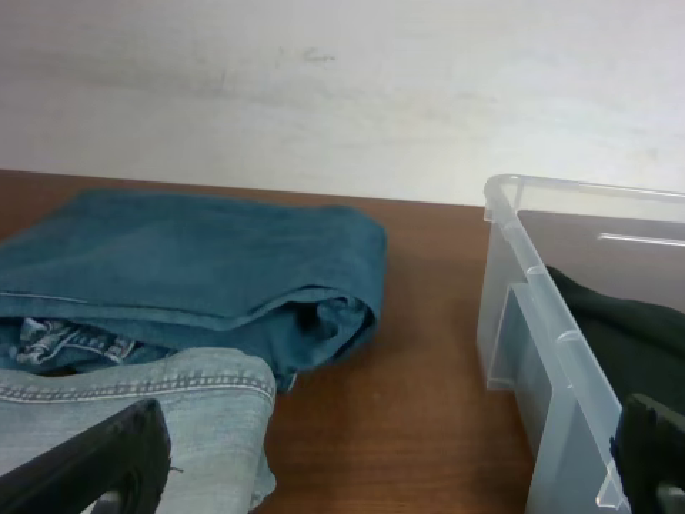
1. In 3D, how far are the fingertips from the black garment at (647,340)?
Approx. 0.312 metres
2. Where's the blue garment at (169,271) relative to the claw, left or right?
Left
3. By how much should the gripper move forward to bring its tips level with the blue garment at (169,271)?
Approx. 0.226 metres
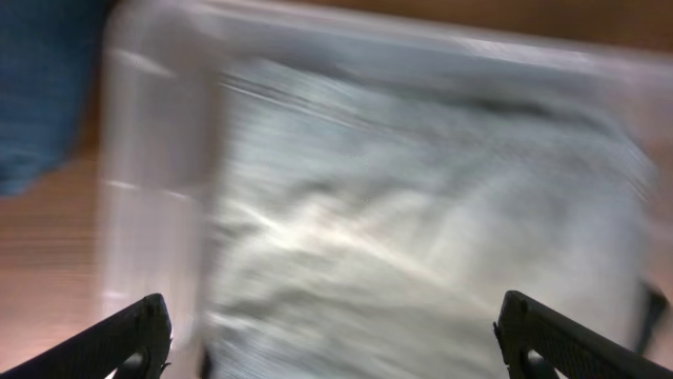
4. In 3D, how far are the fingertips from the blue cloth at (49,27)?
Approx. 0.265 metres
